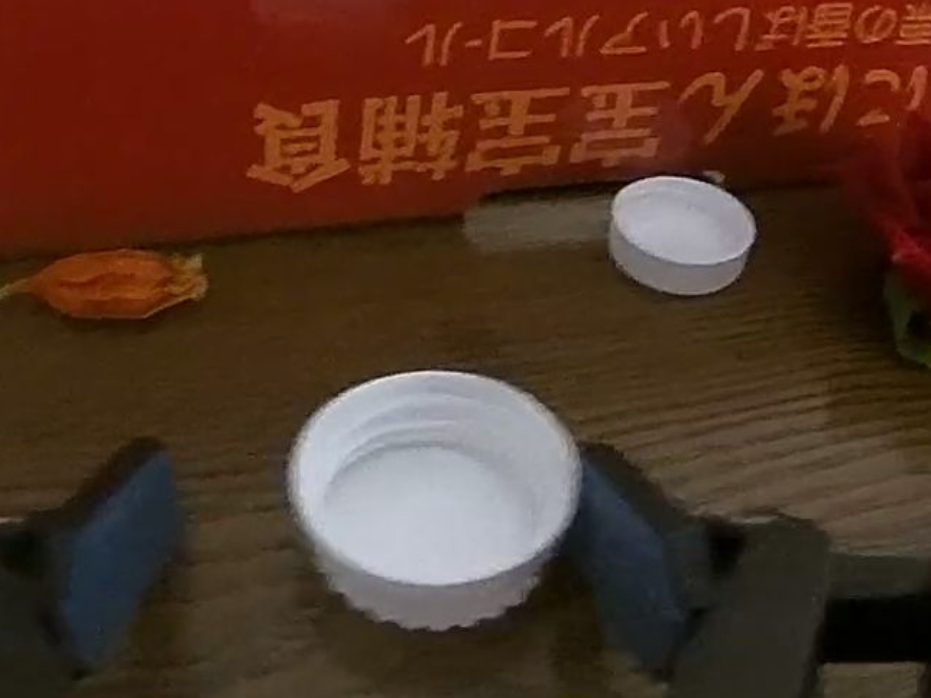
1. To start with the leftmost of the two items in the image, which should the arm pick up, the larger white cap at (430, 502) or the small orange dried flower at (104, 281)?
The small orange dried flower
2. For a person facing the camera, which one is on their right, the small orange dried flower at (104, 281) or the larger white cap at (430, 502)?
The small orange dried flower
